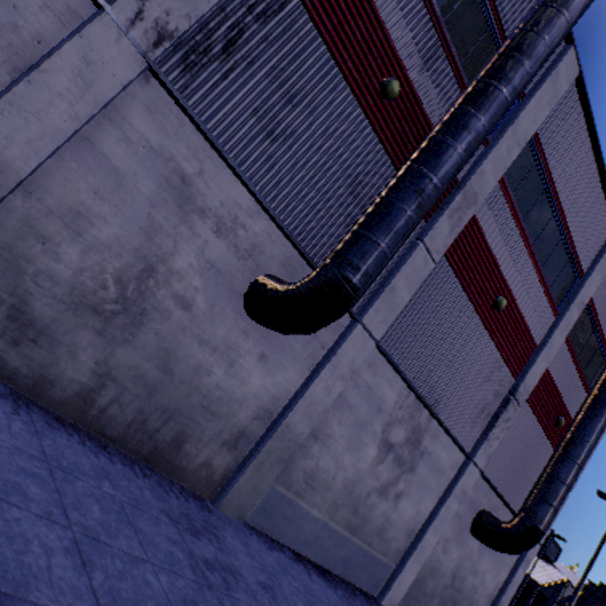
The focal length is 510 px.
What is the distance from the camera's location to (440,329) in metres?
14.3

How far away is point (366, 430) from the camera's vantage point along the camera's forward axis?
44.9ft

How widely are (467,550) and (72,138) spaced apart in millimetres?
18662

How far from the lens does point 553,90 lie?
13.7 m

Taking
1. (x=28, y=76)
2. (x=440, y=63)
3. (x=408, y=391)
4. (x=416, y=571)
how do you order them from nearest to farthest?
1. (x=28, y=76)
2. (x=440, y=63)
3. (x=408, y=391)
4. (x=416, y=571)

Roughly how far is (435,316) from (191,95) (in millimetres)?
8827

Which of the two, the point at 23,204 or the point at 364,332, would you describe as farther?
the point at 364,332

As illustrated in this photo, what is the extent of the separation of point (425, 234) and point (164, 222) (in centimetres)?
657

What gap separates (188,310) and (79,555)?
4.53 m

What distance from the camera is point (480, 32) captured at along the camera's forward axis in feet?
38.4

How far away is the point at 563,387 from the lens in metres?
20.3

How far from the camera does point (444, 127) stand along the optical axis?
966cm

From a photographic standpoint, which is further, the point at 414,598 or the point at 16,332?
the point at 414,598

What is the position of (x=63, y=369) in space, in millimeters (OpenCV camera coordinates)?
(-3827, 1001, 8383)

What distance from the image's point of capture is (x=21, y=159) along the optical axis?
676cm

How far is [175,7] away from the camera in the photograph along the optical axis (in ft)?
23.6

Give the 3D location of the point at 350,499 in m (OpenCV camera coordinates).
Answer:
(1.23, 4.97, 14.19)

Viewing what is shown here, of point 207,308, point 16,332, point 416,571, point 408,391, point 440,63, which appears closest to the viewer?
point 16,332

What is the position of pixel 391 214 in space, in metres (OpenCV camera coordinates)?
(1.62, -1.66, 9.20)

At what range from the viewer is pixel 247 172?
9117 millimetres

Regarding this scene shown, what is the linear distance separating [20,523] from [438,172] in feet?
26.6

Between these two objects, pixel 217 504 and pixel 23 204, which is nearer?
pixel 23 204

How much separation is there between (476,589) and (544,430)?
6.36 m
